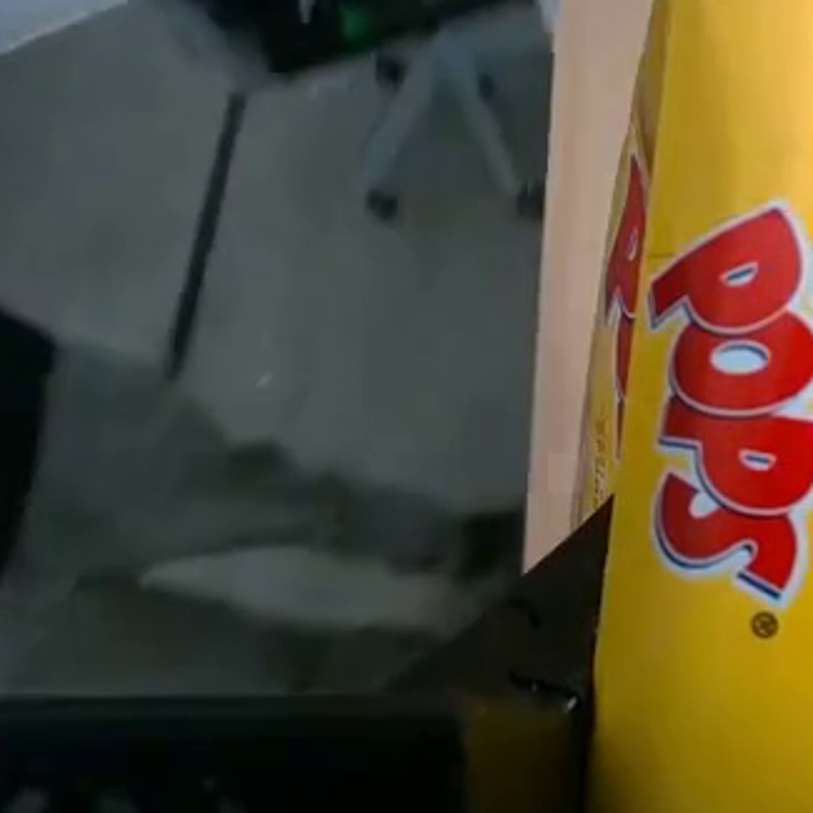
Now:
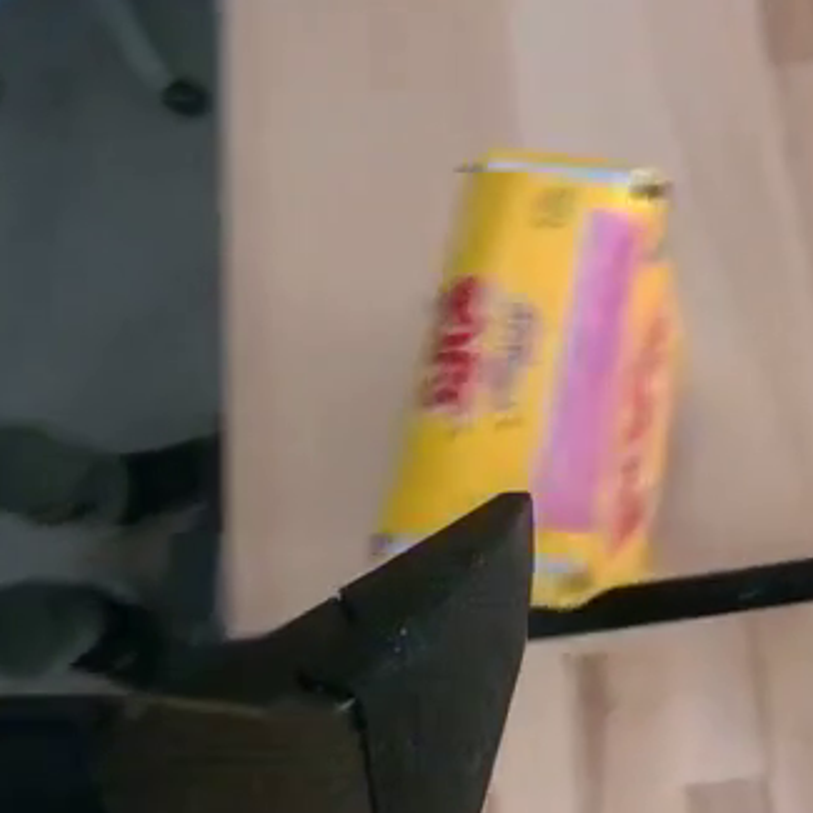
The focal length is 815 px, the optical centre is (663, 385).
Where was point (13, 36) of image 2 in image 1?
[413, 164]
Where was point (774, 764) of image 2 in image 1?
out of view
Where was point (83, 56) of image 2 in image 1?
[460, 174]
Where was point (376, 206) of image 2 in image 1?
hidden
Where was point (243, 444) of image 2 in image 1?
[540, 506]
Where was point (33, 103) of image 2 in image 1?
[422, 216]
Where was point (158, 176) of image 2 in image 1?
[508, 271]
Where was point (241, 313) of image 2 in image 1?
[548, 368]
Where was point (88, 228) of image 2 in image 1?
[453, 317]
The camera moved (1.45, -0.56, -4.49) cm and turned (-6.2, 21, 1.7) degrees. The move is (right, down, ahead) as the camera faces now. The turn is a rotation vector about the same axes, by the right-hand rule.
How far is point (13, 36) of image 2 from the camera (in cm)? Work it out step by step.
Match in image 1: (413, 164)
Lens distortion: too large to triangulate
Depth by eye ≈ 148.9 cm
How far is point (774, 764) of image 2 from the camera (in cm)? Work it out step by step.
Match in image 1: out of view, so can't triangulate
Depth by eye ≈ 37.5 cm
